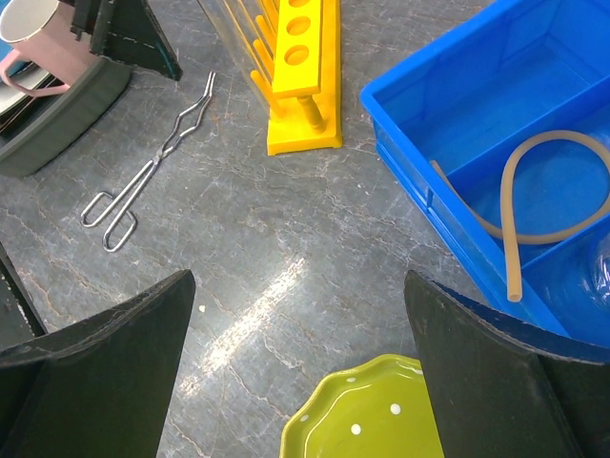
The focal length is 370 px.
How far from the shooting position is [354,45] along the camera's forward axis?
41.1cm

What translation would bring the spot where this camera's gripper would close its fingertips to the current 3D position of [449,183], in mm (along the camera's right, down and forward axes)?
(109, -54, 122)

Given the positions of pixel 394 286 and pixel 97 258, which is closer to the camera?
pixel 394 286

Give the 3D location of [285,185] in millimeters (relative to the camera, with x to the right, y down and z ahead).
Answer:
(-18, -45, 381)

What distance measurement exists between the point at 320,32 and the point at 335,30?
4.20 inches

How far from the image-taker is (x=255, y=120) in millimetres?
416

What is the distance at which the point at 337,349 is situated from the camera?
1.045 feet

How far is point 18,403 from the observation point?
58 millimetres

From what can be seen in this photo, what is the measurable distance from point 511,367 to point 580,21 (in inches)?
13.75

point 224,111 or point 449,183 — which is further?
point 224,111

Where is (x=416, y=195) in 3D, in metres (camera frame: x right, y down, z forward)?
(0.099, -0.030, 0.323)

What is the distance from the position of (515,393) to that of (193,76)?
1.584ft

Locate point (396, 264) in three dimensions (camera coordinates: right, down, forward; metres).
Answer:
(0.082, 0.031, 0.327)

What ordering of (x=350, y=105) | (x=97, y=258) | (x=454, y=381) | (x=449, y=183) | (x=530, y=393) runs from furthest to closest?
1. (x=97, y=258)
2. (x=350, y=105)
3. (x=449, y=183)
4. (x=454, y=381)
5. (x=530, y=393)

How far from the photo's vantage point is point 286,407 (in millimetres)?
315

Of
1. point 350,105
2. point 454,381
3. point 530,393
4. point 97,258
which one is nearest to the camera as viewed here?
point 530,393

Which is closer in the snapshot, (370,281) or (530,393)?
(530,393)

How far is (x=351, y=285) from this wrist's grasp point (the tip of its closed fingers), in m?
0.191

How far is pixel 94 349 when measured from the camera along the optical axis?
7.9cm

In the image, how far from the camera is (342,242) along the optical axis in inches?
13.64

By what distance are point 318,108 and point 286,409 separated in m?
0.286

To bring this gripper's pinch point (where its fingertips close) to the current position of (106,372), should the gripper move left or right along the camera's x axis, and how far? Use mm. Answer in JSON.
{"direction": "left", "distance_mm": 42}

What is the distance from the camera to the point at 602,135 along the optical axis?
310 mm

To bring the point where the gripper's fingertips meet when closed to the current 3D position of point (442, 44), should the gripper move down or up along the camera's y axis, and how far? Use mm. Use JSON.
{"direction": "up", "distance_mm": 164}

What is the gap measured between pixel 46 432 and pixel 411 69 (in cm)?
30.2

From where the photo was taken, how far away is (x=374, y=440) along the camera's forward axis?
0.283 metres

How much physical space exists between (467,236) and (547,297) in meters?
0.104
